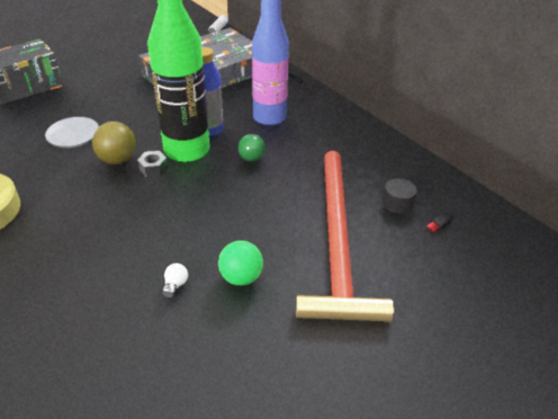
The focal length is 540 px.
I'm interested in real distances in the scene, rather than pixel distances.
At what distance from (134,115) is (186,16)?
0.911 ft

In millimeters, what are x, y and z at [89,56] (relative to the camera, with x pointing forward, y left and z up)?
(1139, 402, 323)

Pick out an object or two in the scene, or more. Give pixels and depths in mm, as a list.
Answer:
- bulb [174,278]: 657 mm
- nut [152,163]: 832 mm
- ball [251,148]: 844 mm
- plug [440,221]: 763 mm

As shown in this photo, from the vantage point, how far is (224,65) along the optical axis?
1.027m

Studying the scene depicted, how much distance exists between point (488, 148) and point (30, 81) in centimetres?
94.6

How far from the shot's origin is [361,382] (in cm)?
58.4

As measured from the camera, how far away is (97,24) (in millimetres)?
1262

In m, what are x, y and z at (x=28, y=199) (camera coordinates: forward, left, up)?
(0.794, 0.373, 0.014)

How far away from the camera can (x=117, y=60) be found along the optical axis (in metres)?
1.129

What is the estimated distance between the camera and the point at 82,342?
61.2cm

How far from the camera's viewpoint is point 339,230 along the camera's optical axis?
0.723 m

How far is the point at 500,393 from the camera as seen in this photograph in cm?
57.9

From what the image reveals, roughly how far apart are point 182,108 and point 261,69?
6.36 inches

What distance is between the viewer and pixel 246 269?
647 mm
